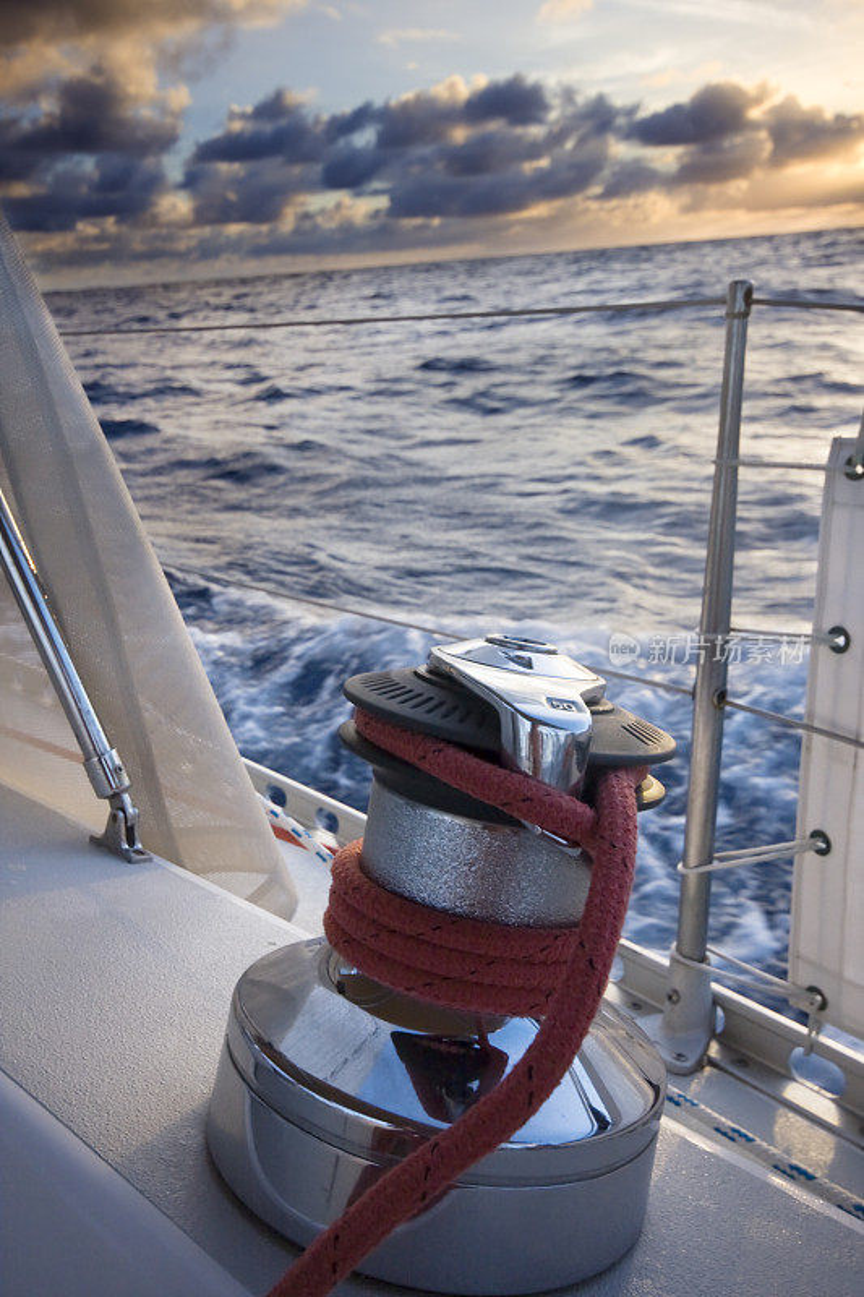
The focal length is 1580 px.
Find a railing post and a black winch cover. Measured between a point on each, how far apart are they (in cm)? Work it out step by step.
Railing post: pixel (707, 720), depth: about 131.7 cm
Black winch cover: pixel (482, 735), depth: about 71.2 cm
Gap across the image: about 20.8 cm
Depth gap = 131.7 - 71.2 = 60.5 cm
Distance = sqrt(gap across the image^2 + depth gap^2) = sqrt(20.8^2 + 60.5^2) = 64.0 cm
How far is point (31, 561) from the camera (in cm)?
105.2
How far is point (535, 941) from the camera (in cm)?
73.4
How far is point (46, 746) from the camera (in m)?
1.087
